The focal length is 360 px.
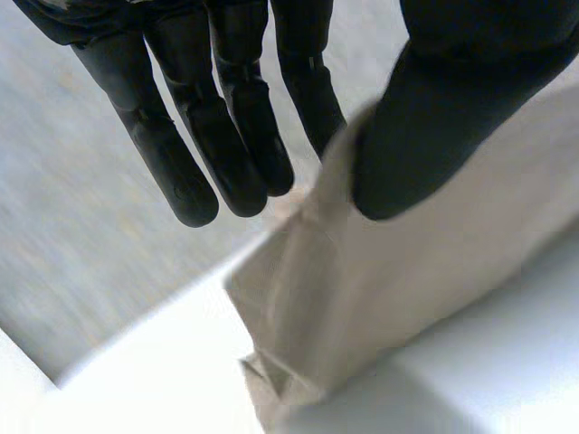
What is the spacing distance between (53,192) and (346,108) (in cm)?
55.0

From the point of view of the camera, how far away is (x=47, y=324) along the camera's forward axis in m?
0.601

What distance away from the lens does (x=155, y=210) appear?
631 mm

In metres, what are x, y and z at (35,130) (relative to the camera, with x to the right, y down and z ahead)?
(-0.410, -0.144, 0.566)

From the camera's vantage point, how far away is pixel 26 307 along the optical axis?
59.0cm

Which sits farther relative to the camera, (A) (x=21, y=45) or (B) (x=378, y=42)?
(B) (x=378, y=42)

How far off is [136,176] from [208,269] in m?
0.211

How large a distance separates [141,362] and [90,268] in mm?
203

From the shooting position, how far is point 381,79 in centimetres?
72.8

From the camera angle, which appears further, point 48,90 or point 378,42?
point 378,42

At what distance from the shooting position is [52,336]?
60.5 cm

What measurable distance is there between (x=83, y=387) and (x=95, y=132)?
0.411 m

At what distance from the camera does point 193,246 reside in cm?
65.6

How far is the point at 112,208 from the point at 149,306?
18.8 centimetres

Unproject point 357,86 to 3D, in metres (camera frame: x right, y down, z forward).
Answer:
(0.136, -0.270, 0.714)

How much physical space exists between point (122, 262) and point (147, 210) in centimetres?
10.3

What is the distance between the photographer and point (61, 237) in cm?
59.3

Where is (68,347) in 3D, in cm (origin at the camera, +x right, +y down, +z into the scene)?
(-38.7, 22.3, 61.4)

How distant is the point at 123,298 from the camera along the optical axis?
63.1 centimetres

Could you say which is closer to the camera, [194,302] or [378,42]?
[194,302]

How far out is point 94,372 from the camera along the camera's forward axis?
22.29 inches
